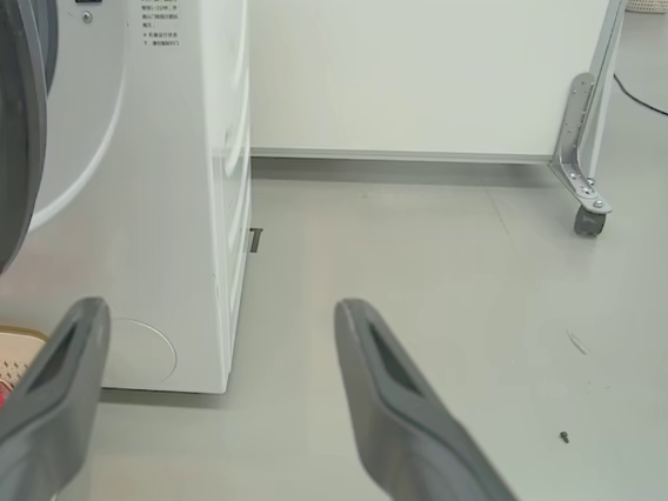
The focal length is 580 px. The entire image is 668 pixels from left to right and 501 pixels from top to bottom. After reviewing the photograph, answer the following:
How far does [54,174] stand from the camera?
1.640 feet

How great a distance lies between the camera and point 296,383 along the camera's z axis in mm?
723

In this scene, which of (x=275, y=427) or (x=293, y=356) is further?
(x=293, y=356)

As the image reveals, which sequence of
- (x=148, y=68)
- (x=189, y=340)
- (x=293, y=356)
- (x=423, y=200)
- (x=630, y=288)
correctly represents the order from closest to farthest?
(x=148, y=68), (x=189, y=340), (x=293, y=356), (x=630, y=288), (x=423, y=200)

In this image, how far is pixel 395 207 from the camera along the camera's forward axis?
3.735ft

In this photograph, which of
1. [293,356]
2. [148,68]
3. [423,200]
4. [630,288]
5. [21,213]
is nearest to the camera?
[21,213]

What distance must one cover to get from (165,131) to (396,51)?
681 millimetres

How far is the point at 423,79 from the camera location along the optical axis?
1.088m

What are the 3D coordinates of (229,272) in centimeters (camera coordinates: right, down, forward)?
(-12.0, 2.5, 66.6)

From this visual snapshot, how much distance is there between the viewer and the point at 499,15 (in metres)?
1.023

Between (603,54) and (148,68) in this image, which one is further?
(603,54)

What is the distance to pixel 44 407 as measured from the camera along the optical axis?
0.068 metres

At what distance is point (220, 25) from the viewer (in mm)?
494

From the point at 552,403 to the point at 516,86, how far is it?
1.910 feet

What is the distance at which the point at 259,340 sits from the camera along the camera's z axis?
2.562 feet

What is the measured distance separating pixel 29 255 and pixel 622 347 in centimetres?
74.4

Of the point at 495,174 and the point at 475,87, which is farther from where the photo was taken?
the point at 495,174

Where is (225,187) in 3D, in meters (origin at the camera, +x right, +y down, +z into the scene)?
(-0.109, -0.063, 0.579)

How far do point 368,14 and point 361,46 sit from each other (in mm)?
54

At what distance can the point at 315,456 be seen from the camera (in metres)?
0.632

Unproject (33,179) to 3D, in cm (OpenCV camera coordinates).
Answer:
(-18.2, -4.4, 32.8)

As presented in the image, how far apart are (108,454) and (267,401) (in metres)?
0.194

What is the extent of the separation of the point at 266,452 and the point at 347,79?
2.304 ft
